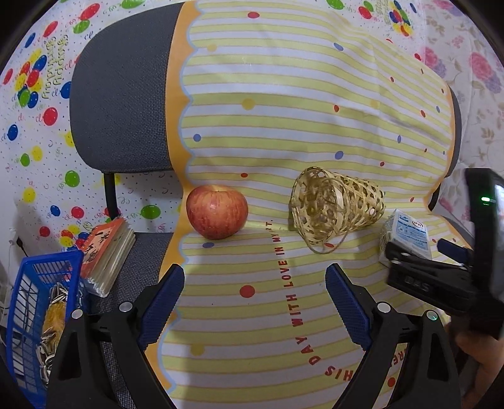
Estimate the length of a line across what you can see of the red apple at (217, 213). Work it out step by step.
Physical size ≈ 6.9 cm
Opposite edges: (217, 185), (217, 239)
Size in the image = 239 - 185 = 54 px
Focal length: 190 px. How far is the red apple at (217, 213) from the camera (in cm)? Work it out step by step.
Distance from the camera = focal length · physical size / size in the image = 190 · 6.9 / 54 = 24.3 cm
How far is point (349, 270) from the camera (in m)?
0.198
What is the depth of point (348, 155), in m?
0.247
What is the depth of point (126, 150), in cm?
20.7
